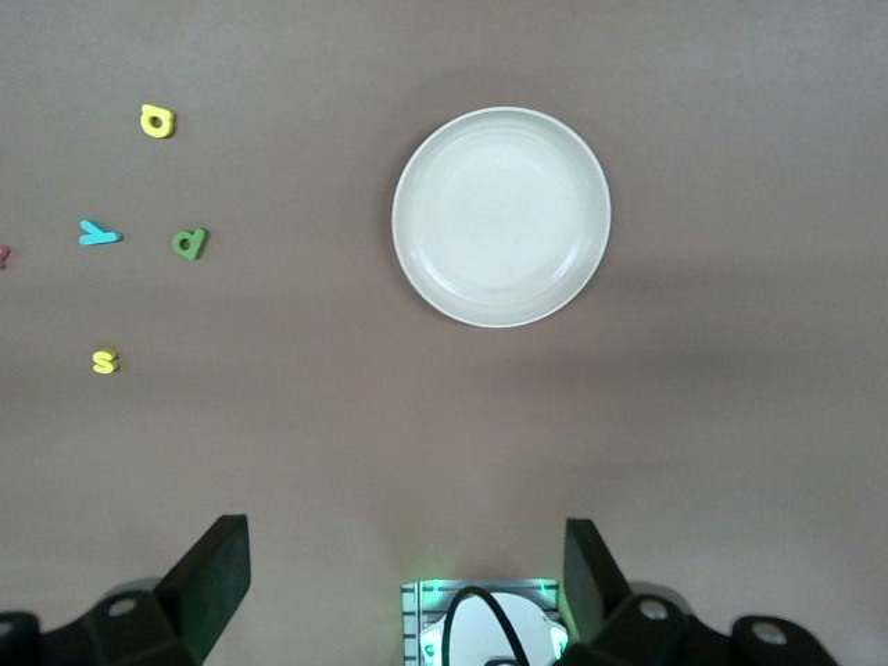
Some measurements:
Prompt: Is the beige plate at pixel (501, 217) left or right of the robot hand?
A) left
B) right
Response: B

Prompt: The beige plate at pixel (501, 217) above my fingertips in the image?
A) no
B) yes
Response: B

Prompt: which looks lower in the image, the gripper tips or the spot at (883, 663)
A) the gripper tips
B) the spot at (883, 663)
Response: B

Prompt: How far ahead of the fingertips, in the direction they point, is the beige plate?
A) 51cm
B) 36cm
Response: B

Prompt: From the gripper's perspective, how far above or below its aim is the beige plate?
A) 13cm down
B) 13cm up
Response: B

